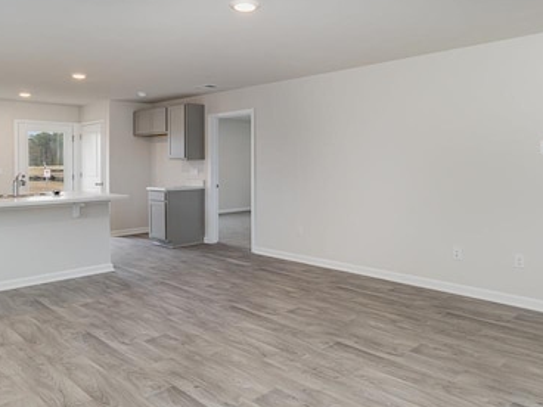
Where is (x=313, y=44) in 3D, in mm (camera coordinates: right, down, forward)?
(378, -1425, 4164)

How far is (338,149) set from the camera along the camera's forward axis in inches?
214

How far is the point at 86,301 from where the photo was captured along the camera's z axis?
436cm

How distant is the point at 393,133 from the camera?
16.1ft

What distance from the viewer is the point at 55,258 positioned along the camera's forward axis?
5.14 m

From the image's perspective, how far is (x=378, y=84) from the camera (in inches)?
197

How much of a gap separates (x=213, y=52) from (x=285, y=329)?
262 cm

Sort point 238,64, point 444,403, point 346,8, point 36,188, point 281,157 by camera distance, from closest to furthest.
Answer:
point 444,403, point 346,8, point 238,64, point 281,157, point 36,188

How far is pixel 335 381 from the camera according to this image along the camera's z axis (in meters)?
2.79

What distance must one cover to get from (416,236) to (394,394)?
7.94 feet

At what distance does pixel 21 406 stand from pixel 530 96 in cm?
427

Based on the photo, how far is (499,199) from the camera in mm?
4201

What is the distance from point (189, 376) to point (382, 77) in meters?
3.58

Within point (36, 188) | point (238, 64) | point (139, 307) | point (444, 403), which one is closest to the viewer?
point (444, 403)

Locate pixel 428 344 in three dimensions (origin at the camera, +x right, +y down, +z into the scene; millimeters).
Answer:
(1097, 980, 3314)

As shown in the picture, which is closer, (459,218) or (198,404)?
(198,404)

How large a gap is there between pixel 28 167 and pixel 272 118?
459cm

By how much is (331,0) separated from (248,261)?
3.71 metres

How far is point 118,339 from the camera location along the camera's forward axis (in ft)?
11.3

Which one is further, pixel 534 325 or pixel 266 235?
pixel 266 235

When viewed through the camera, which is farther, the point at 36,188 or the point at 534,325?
the point at 36,188

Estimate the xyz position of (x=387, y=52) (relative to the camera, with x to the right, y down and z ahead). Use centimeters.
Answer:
(112, -146, 447)

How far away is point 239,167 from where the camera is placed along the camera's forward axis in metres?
11.7
